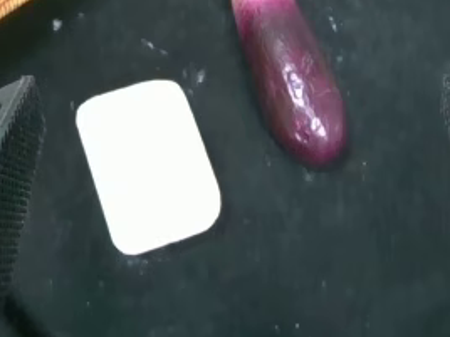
1. how wide the soap bar seen at column 153, row 176 is, in mm?
about 59 mm
2. the depth at the soap bar seen at column 153, row 176, in mm?
about 279 mm
3. What is the length of the soap bar seen at column 153, row 176 at its widest or tallest, whichever is longer, in mm?
about 84 mm
4. how far is it the eggplant seen at column 299, row 96 to the soap bar seen at column 153, row 176
(Unit: mm)
about 91 mm
